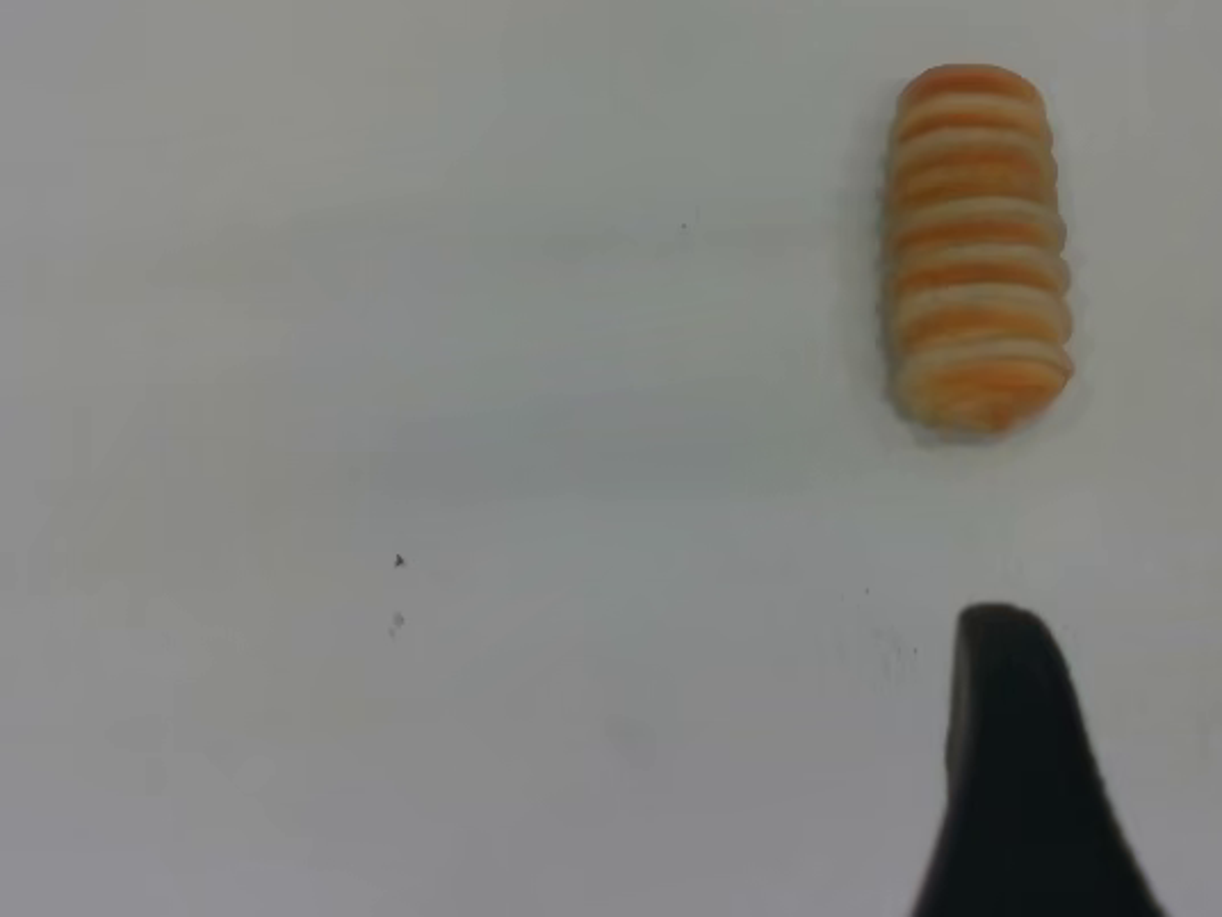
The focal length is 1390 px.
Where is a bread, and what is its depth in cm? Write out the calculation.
Position in the image: (981, 325)
Edges: (888, 253), (1064, 245)
Span in the image = sqrt((1064 - 888)^2 + (253 - 245)^2) = 176 px
Physical span: about 6.2 cm
Depth = focal length * physical span / span in the image = 1390 * 6.2 / 176 = 49.0 cm
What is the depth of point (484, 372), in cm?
50.4
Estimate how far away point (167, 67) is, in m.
0.562
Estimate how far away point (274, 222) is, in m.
0.530
